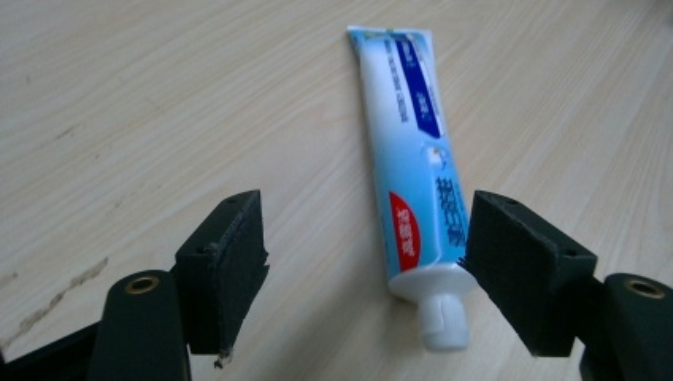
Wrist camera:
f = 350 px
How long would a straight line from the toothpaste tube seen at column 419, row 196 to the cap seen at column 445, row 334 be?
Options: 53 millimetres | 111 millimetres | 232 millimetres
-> 53 millimetres
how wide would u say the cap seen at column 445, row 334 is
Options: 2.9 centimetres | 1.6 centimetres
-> 1.6 centimetres
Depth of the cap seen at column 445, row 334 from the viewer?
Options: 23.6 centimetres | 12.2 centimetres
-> 12.2 centimetres
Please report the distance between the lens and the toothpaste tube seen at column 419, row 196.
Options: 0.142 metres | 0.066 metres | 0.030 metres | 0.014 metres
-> 0.142 metres
